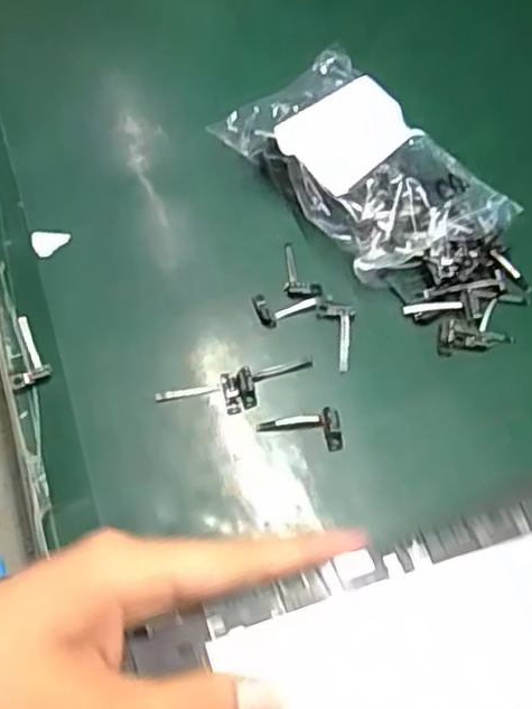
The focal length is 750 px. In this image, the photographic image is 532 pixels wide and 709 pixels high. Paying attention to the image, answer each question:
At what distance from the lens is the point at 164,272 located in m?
0.37

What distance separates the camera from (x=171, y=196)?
39.1cm

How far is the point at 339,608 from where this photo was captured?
0.25 metres

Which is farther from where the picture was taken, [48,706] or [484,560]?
[484,560]

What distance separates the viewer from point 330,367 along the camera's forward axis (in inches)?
13.56

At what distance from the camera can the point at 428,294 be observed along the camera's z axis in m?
0.36

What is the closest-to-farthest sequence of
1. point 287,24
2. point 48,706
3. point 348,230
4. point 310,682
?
point 48,706
point 310,682
point 348,230
point 287,24

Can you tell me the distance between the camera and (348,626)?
9.70 inches

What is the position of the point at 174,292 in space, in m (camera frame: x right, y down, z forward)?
(-0.045, -0.030, 0.365)

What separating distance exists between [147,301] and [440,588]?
19.3cm

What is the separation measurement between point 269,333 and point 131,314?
68 millimetres

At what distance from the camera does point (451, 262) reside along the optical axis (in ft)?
1.19

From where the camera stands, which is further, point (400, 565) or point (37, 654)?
point (400, 565)

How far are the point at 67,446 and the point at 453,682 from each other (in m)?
0.18

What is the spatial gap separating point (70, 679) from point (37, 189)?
10.32 inches

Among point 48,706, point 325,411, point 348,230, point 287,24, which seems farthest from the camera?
point 287,24

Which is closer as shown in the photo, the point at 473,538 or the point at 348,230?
the point at 473,538

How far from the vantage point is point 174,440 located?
1.071ft

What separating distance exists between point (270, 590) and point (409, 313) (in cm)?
16.2

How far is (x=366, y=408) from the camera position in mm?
335

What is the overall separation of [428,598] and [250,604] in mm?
61

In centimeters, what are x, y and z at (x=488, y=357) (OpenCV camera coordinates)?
(10.4, 0.2, 34.9)

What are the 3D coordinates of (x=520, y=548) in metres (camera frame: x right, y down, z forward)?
(0.089, 0.068, 0.260)
